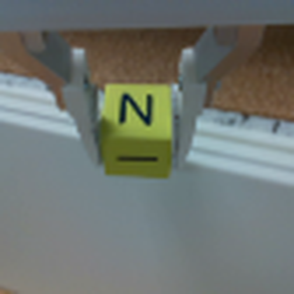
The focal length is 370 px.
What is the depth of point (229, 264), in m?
0.261
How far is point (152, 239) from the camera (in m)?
0.273
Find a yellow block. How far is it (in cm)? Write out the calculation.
Pixel: (138, 131)
Opposite edges: (136, 85), (136, 173)
Apparent span = 173 - 85 = 88 px
Physical span: about 4.8 cm
Distance from the camera = focal length * physical span / apparent span = 370 * 4.8 / 88 = 20.2 cm
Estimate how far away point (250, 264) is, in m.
0.254
